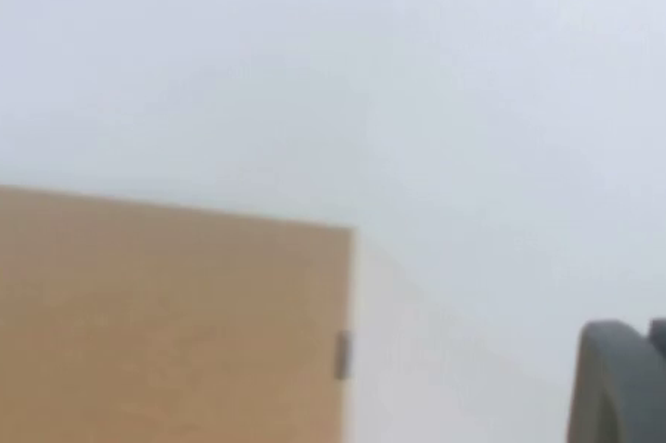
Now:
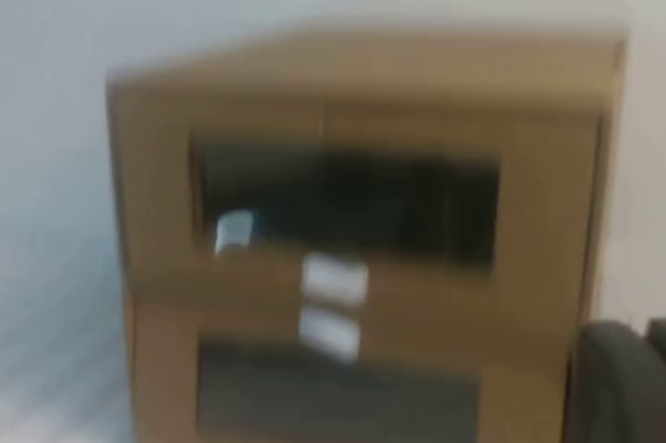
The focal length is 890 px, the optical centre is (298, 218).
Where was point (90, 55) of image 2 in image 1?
out of view
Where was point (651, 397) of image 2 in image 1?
on the gripper
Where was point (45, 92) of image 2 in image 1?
out of view
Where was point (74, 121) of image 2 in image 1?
out of view
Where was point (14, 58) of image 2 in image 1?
out of view
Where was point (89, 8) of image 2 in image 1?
out of view
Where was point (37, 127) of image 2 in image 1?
out of view
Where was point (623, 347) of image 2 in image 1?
on the gripper
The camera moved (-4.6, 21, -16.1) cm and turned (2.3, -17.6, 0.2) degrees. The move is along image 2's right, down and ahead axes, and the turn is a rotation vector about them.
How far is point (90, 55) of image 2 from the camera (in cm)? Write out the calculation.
In image 1: out of view, so can't triangulate
Depth by eye ≈ 81.0 cm
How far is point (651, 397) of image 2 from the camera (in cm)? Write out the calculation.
In image 1: it moves with the camera, so can't triangulate
Depth by eye ≈ 8.7 cm
